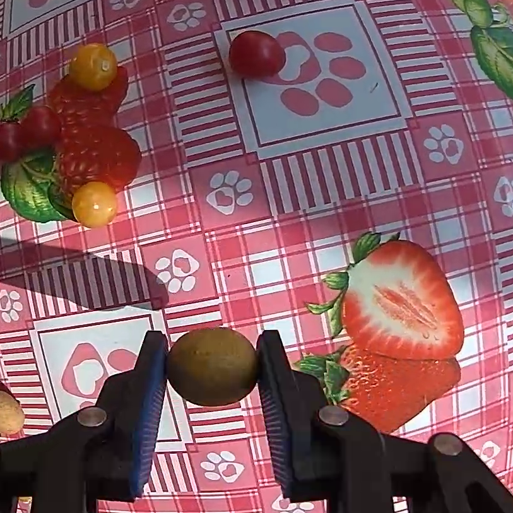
If a cover slid in from the right edge of the image, would the yellow tomato at (x=94, y=200) be hidden before or after the round brown-green kiwi-like fruit at (x=211, y=366)?

After

Suppose the image is rotated 180 degrees. Which of the round brown-green kiwi-like fruit at (x=211, y=366) or the yellow tomato at (x=94, y=200) would end up nearer the top edge?

The round brown-green kiwi-like fruit

Which way, left or right, would the red tomato at (x=256, y=52) travel in the picture if someone kicked it straight away from the orange tomato at (x=94, y=64)?

Right

If a plate must go to the left of both the yellow tomato at (x=94, y=200) and the red tomato at (x=256, y=52) in the image, which one must it go beside, the red tomato at (x=256, y=52) or the yellow tomato at (x=94, y=200)?

The yellow tomato

If the round brown-green kiwi-like fruit at (x=211, y=366) were put where the orange tomato at (x=94, y=64) is and the orange tomato at (x=94, y=64) where the round brown-green kiwi-like fruit at (x=211, y=366) is, would the orange tomato at (x=94, y=64) be moving toward the camera?

Yes

If paper is unrolled rightward across the image from beyond both, which of the orange tomato at (x=94, y=64) or the round brown-green kiwi-like fruit at (x=211, y=366) vanishes under it first?

The orange tomato

